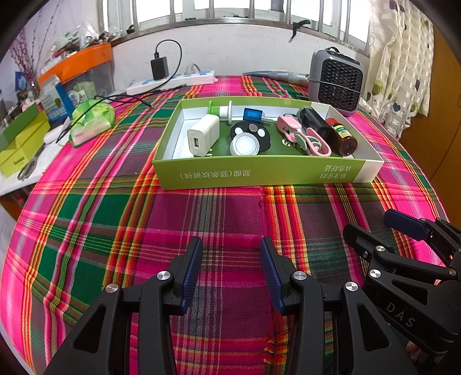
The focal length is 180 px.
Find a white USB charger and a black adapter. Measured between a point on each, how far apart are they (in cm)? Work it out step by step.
White USB charger: at (201, 135), depth ≈ 16.4 cm
Black adapter: at (160, 67), depth ≈ 35.5 cm
Gap in the image plane ≈ 32.4 cm
Depth gap = 35.5 - 16.4 = 19.1 cm
Distance = √(gap in the image plane² + depth gap²) = √(32.4² + 19.1²) = 37.6 cm
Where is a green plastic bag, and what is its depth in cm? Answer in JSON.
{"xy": [92, 121], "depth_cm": 21.7}
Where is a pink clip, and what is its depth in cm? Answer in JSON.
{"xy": [288, 123], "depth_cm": 19.3}
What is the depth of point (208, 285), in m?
0.107
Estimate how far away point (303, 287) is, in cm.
6.8
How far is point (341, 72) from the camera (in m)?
0.216
